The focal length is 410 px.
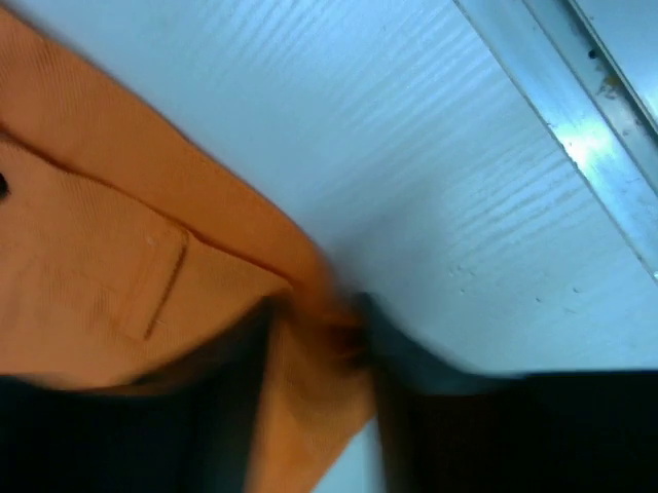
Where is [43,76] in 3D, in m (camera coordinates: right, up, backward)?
(-0.099, 0.060, -0.139)

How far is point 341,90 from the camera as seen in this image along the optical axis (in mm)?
124

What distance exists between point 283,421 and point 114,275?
89mm

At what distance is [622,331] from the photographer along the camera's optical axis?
0.141 metres

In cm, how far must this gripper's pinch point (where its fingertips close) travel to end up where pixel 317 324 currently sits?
1.1

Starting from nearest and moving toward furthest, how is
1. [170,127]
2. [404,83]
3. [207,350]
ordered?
[207,350] → [404,83] → [170,127]

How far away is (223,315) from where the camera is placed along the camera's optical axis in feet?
0.521

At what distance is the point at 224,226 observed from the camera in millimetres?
150

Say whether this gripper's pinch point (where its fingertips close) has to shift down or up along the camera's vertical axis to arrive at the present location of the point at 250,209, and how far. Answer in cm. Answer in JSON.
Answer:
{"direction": "up", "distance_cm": 3.4}

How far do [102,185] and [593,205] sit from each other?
0.168 m

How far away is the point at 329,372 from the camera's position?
6.30 inches

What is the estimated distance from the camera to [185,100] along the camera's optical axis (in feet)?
0.439

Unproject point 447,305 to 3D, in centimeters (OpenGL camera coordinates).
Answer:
(4.3, -2.1, -15.0)

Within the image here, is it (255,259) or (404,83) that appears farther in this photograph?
(255,259)

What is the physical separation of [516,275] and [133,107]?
5.72 inches

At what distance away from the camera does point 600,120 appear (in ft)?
0.375

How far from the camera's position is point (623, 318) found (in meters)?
0.139

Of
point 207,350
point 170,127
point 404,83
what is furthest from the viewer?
point 170,127

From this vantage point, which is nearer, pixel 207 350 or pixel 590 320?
pixel 207 350

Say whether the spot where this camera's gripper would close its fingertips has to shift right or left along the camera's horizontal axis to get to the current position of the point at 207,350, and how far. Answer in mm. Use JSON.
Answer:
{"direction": "left", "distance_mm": 23}

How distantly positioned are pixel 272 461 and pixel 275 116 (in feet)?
0.455

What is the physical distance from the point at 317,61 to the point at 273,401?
0.408 feet

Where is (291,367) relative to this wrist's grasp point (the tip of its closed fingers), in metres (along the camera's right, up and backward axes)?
(-0.010, -0.027, -0.010)

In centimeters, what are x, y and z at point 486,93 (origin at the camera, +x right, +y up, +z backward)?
(4.5, 4.5, -11.7)

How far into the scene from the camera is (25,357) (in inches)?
7.11

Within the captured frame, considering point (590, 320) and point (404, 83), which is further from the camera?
point (590, 320)

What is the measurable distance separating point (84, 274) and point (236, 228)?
6.9 centimetres
